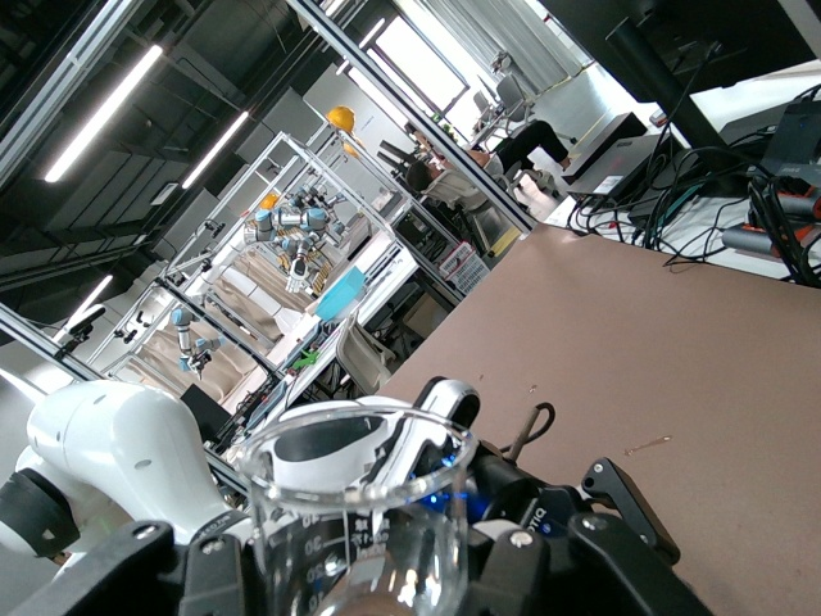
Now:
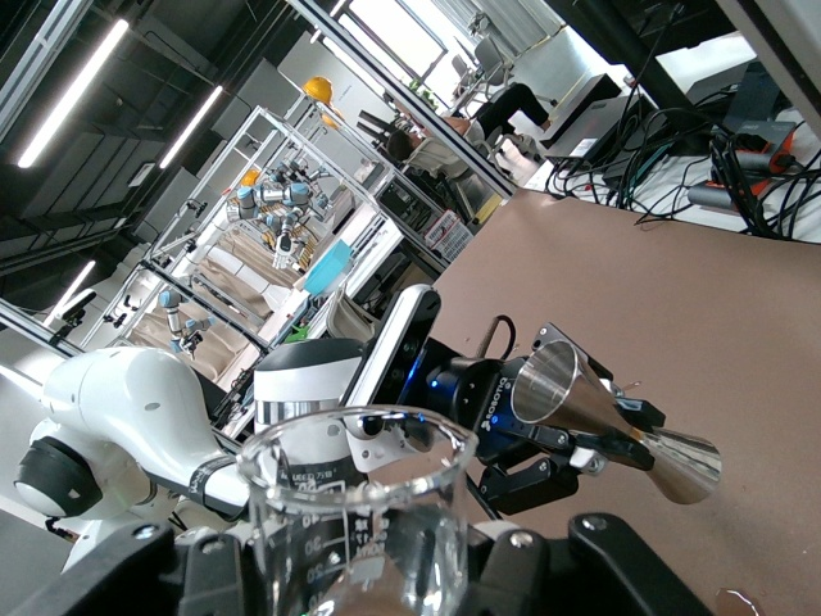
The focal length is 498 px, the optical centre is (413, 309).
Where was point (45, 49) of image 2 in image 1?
[76, 67]
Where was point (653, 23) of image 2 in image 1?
[687, 61]
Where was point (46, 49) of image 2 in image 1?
[77, 67]
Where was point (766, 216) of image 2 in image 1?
[811, 263]
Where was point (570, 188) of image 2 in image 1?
[593, 225]
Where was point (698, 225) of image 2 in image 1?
[733, 269]
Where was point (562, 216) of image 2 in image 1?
[584, 253]
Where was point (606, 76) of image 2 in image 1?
[631, 115]
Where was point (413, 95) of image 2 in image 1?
[436, 126]
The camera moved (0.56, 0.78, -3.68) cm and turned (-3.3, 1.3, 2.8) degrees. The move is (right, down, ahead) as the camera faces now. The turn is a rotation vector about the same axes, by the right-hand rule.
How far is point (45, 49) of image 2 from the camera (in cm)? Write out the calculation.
Same point in image 1: (76, 67)
Lens distortion: small
With the camera's turn undone = (76, 67) rotated by (3.3, -1.3, -2.8) degrees = (36, 44)
Shift in x = 36 - 45 = -9 px, too small to triangulate
Depth by eye ≈ 116.6 cm
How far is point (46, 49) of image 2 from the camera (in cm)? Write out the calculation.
Same point in image 1: (77, 67)
Lens distortion: small
With the camera's turn undone = (77, 67) rotated by (3.3, -1.3, -2.8) degrees = (37, 44)
Shift in x = 37 - 46 = -9 px, too small to triangulate
Depth by eye ≈ 116.6 cm
